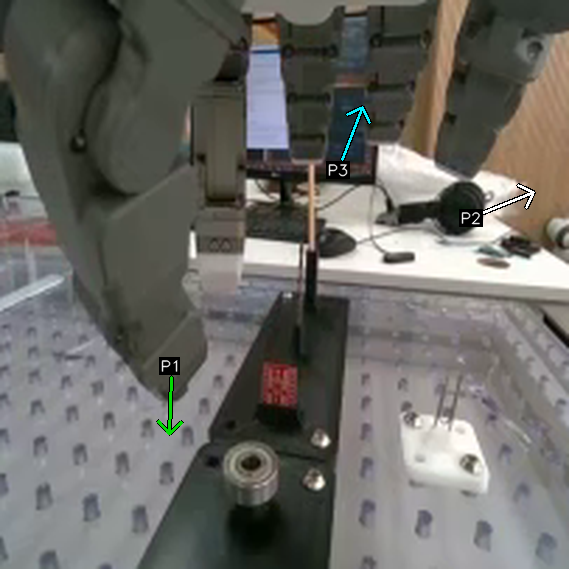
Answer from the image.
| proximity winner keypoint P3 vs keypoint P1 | keypoint P1 |
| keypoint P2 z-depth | 2241 mm |
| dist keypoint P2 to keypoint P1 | 2586 mm |
